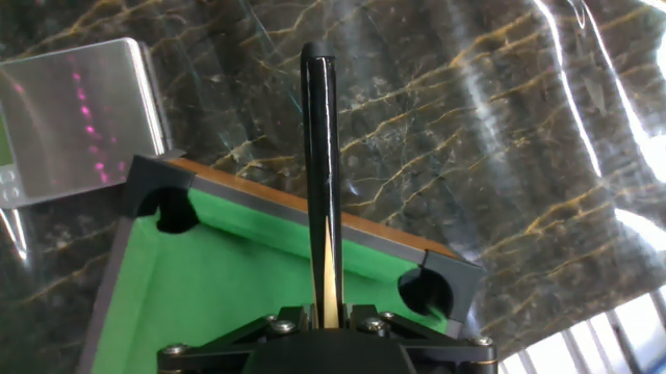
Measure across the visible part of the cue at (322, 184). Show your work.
True span ≈ 1.0 cm
Opposite edges: (307, 185), (338, 184)
Span in the image = √((338 − 307)² + (185 − 184)²) = 31 px
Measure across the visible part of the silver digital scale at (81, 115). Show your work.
True span ≈ 10.4 cm
Opposite edges: (60, 51), (88, 190)
Span in the image = √((88 − 60)² + (190 − 51)²) = 142 px
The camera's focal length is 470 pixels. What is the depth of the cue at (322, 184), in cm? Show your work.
Distance = focal length × true span ÷ span in the image = 470 × 1.0 ÷ 31 = 15.2 cm
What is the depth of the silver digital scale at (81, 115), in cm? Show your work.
Distance = focal length × true span ÷ span in the image = 470 × 10.4 ÷ 142 = 34.4 cm
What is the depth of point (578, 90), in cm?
36.8
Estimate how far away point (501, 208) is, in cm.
37.4
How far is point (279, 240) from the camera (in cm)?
29.9
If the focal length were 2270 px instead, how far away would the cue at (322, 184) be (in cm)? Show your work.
Distance = focal length × true span ÷ span in the image = 2270 × 1.0 ÷ 31 = 73.2 cm
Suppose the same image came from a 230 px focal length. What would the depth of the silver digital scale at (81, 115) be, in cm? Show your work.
Distance = focal length × true span ÷ span in the image = 230 × 10.4 ÷ 142 = 16.8 cm
